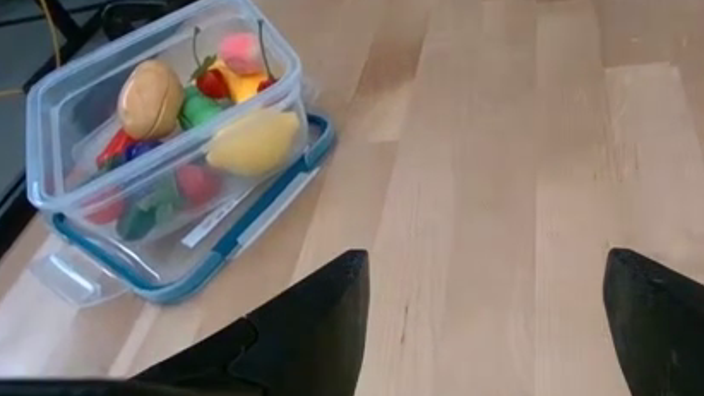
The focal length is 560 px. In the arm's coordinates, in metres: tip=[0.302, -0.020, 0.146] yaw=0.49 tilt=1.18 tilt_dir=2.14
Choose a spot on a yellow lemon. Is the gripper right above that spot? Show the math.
Yellow lemon: pixel (254, 141)
Spot straight below the gripper: below the picture
Offset right in the picture ≈ -0.139 m
Offset up in the picture ≈ 0.199 m
Picture right, in the arm's axes = (cos(yaw), sin(yaw)) = (cos(0.49), sin(0.49)) = (0.882, 0.471)
Picture up, in the arm's axes = (-sin(yaw), cos(yaw)) = (-0.471, 0.882)
Move = offset right · picture right + offset up · picture up = -0.139 · (0.882, 0.471) + 0.199 · (-0.471, 0.882) = (-0.216, 0.110) m
New position = tip + move = (0.302, -0.020) + (-0.216, 0.110) = (0.086, 0.090) m
Distance to move = √((-0.216)² + 0.110²) = 0.242 m
Lined up (within 0.02 m)? 0.242 ≥ 0.02, so no
